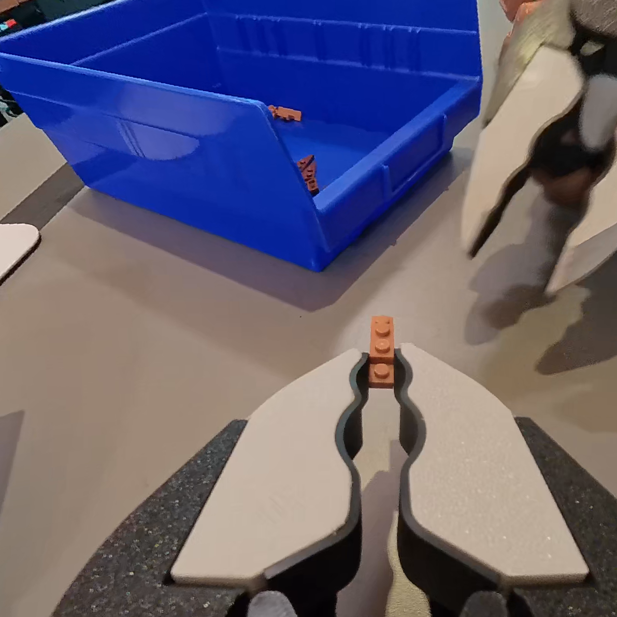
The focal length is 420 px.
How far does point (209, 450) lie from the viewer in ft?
0.29

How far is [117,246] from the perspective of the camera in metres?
0.35

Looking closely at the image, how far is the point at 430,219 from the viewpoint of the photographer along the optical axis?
0.992 feet

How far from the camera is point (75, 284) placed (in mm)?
326

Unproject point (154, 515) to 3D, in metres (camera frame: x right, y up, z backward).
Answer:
(-0.026, -0.037, -0.073)

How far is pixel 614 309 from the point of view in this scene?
0.21 metres

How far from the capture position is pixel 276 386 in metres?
0.22

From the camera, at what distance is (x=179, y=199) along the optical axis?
0.33 metres

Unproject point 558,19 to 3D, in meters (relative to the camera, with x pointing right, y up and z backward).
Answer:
(0.111, 0.124, -0.191)

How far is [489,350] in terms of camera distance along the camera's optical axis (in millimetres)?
206

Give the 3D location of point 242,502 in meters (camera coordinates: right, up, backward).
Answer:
(-0.012, -0.035, -0.074)

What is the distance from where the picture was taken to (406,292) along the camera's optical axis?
0.827 ft
